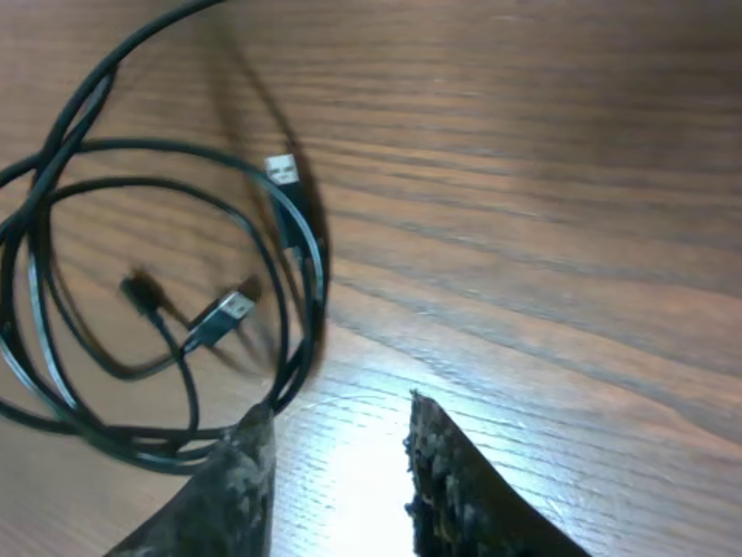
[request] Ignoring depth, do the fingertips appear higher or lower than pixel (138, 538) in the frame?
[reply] higher
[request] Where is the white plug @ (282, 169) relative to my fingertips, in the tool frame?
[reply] 2.3 centimeters to the left; 2.2 centimeters up; 15.0 centimeters forward
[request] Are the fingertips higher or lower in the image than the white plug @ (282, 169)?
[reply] lower
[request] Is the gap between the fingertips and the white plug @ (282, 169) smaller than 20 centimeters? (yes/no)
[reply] yes
